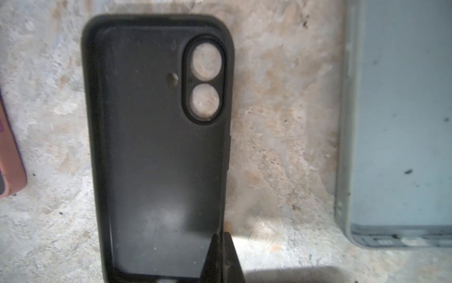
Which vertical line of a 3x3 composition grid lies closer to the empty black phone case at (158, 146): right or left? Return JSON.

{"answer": "left"}

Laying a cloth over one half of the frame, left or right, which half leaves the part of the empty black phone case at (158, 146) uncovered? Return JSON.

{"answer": "right"}

